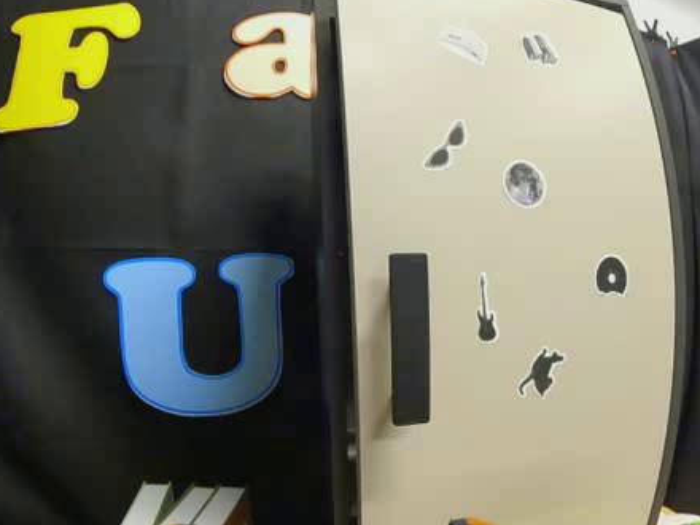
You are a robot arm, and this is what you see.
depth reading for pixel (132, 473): 788 mm
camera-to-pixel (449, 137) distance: 450 mm
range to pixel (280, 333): 866 mm
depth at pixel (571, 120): 469 mm
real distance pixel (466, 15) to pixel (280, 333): 638 mm
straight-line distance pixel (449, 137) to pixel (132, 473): 814 mm
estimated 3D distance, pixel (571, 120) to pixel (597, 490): 442 mm
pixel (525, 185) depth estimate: 456 mm
